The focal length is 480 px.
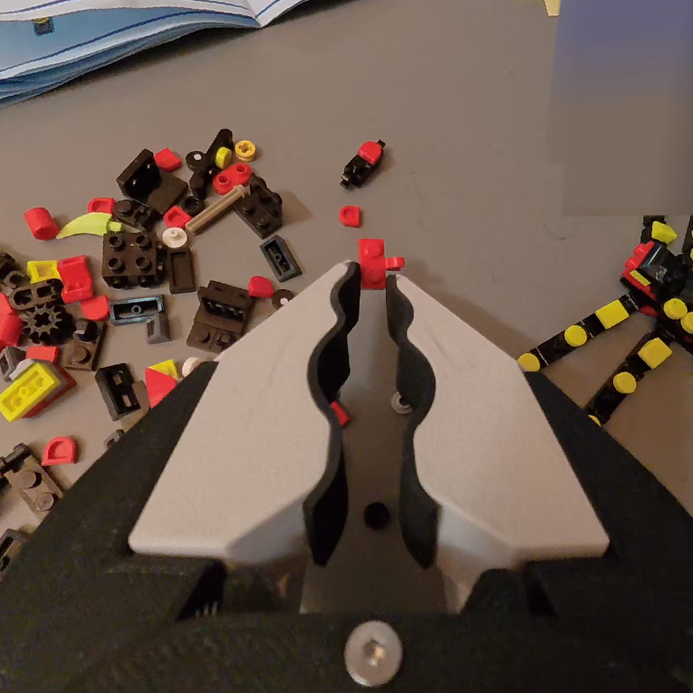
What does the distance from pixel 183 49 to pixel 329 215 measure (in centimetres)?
9.6

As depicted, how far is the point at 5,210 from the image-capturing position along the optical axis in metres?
0.171

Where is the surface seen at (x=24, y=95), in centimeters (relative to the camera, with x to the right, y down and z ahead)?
(-11.7, -9.3, 18.4)

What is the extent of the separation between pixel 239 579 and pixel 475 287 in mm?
149

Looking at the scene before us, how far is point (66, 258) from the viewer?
0.168m

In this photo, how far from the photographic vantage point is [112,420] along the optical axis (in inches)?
6.04

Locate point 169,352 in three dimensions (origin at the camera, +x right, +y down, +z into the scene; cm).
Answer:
(-5.7, 0.1, 16.3)

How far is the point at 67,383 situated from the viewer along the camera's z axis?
0.152 metres

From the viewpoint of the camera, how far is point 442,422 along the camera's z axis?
8.3 cm

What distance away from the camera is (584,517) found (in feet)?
0.220

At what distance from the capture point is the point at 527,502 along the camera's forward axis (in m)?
0.069

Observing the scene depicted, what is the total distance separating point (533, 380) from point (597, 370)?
110 millimetres

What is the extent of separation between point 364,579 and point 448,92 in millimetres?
203

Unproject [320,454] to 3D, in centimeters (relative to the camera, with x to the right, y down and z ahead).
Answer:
(-0.4, 1.7, 7.9)

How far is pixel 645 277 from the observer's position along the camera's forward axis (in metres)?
0.178

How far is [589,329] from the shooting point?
179 millimetres

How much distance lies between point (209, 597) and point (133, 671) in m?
0.012
